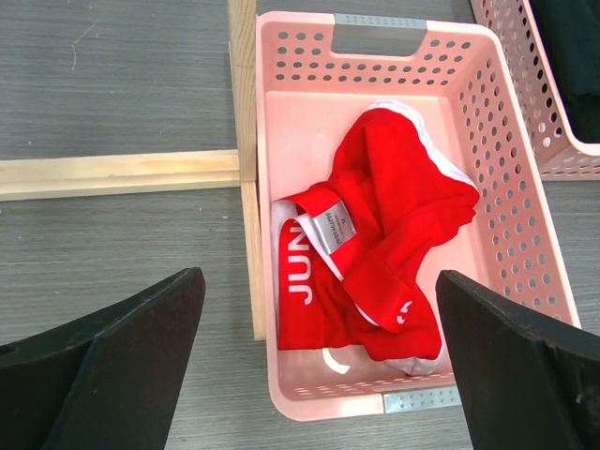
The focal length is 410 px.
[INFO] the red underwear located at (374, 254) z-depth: 295 mm
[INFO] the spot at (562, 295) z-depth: 269 mm
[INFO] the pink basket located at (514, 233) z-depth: 318 mm
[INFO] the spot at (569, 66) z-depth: 320 mm
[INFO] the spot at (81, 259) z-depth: 325 mm
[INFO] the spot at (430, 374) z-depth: 309 mm
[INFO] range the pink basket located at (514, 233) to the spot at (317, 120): 202 mm
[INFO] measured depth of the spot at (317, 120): 388 mm
